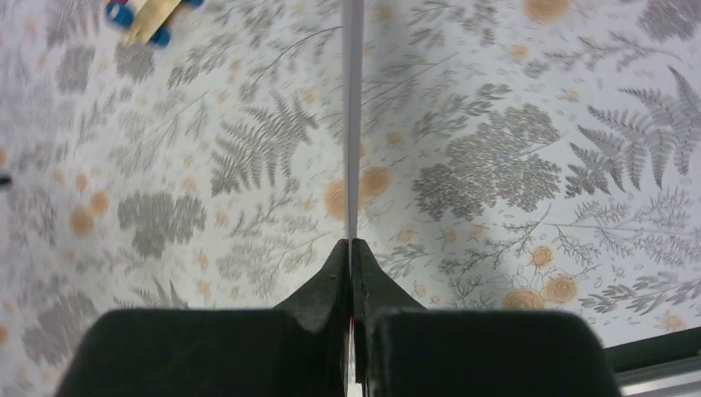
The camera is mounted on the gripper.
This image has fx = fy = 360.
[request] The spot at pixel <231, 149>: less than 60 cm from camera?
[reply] yep
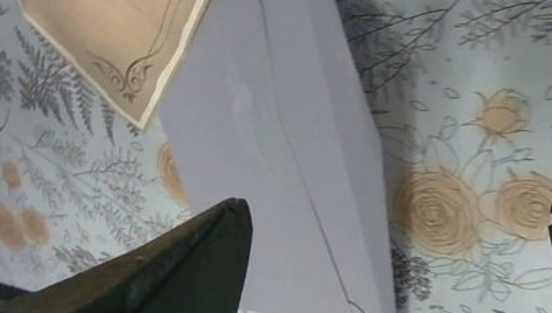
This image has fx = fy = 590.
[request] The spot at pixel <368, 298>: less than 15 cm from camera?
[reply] nope
